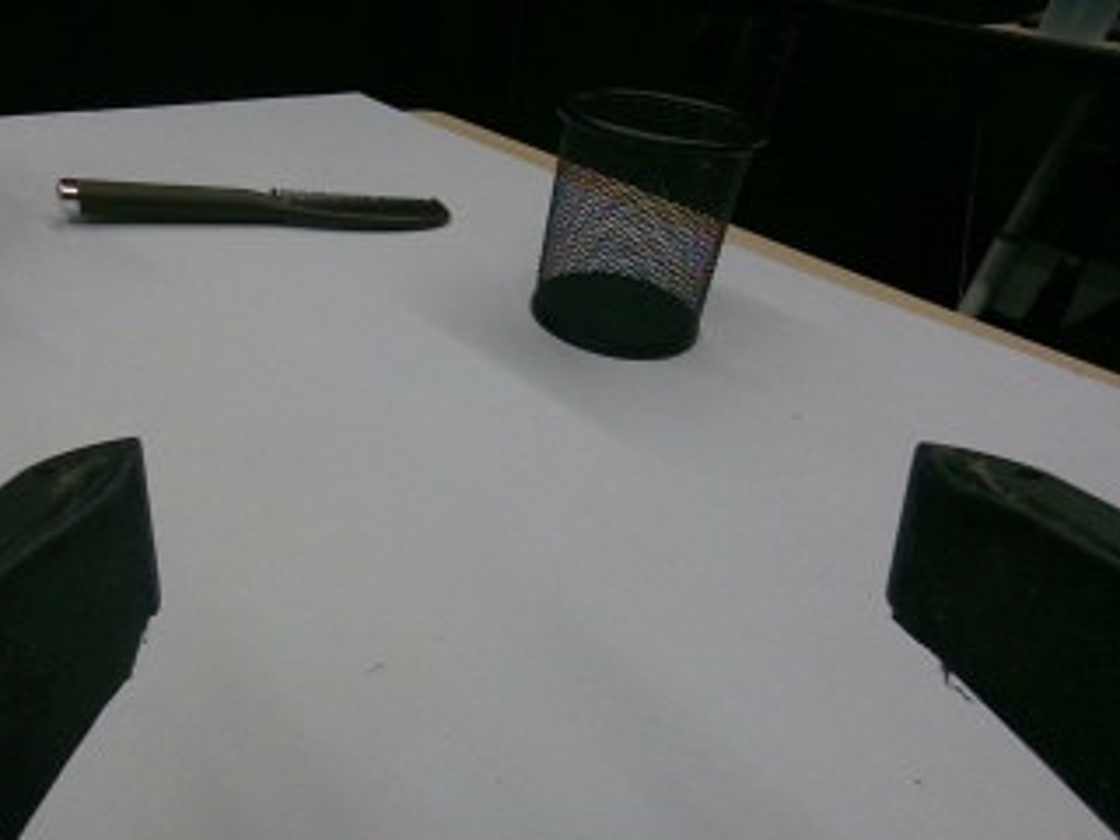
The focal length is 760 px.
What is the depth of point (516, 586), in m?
0.223
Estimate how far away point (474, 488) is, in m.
0.259
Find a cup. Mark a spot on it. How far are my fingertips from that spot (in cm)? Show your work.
Where the fingertips would meet: at (516, 477), depth: about 11.2 cm
Cup: at (656, 148), depth: about 29.5 cm
Ahead = object depth - fingertip depth = 29.5 - 11.2 = 18.3 cm
Right of the fingertips: about 6.9 cm
Down from the fingertips: about -11.5 cm
Total distance = sqrt(ahead^2 + right^2 + down^2) = sqrt(18.3^2 + 6.9^2 + (-11.5)^2) = 22.7 cm
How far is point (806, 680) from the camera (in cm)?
20.5
